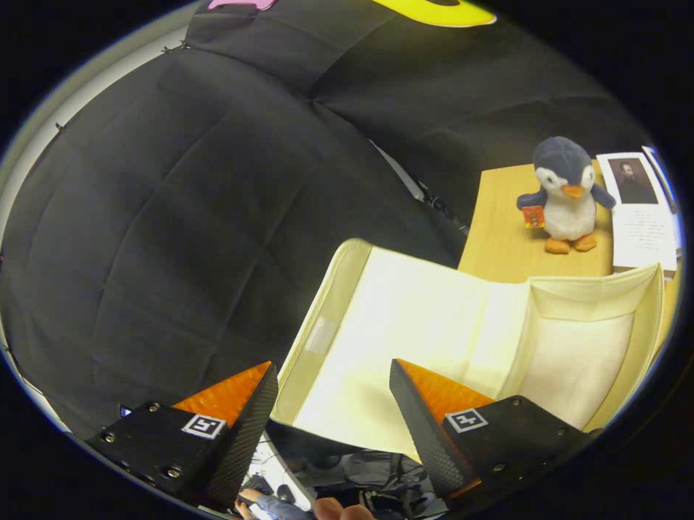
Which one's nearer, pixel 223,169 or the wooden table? The wooden table.
